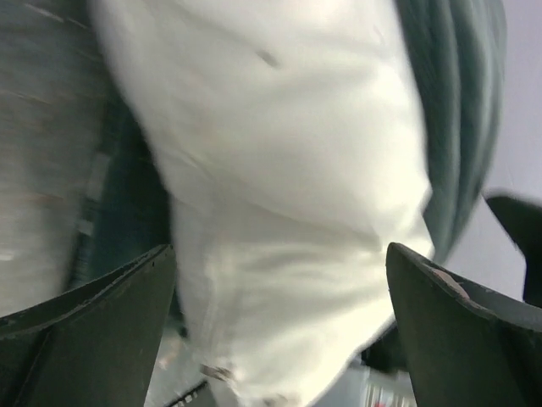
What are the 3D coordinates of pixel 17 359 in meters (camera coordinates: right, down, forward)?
(-0.042, 0.026, 0.061)

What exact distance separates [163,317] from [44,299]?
13.0 cm

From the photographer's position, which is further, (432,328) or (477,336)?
(432,328)

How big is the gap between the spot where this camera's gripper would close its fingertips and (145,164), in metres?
0.155

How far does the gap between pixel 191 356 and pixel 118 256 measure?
5.43 inches

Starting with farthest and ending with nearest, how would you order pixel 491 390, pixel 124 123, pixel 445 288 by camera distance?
pixel 124 123, pixel 445 288, pixel 491 390

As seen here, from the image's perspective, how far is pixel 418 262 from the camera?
0.114 meters

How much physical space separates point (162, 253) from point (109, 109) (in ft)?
0.468

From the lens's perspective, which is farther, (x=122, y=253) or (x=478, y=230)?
(x=478, y=230)

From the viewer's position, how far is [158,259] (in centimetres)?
12.9

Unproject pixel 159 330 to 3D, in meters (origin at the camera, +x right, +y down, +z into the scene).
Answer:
(-0.040, 0.045, 0.131)

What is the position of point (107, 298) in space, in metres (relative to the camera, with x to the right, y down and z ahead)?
(-0.041, 0.023, 0.092)

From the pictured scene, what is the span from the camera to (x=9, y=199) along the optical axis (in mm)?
198

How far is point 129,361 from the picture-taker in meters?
0.105

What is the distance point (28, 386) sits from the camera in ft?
0.210

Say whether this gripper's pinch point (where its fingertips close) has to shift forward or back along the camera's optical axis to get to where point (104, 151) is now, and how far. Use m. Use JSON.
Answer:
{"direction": "forward", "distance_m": 0.088}

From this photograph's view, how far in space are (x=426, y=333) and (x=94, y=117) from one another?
0.713ft

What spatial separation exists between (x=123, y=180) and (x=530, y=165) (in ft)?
2.462

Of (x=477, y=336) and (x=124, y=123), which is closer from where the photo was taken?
(x=477, y=336)

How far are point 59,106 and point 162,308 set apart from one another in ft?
0.476

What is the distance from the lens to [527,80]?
68.2 centimetres

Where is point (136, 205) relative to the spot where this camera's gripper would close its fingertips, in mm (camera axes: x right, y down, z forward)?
(-99, -18, 115)

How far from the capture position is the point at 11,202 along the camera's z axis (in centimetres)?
19.8

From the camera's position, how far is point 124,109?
243 millimetres

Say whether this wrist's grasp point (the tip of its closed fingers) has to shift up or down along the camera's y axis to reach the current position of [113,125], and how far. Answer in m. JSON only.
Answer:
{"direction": "up", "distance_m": 0.069}

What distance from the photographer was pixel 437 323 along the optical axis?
3.82 inches

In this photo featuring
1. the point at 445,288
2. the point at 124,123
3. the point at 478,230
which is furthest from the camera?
the point at 478,230
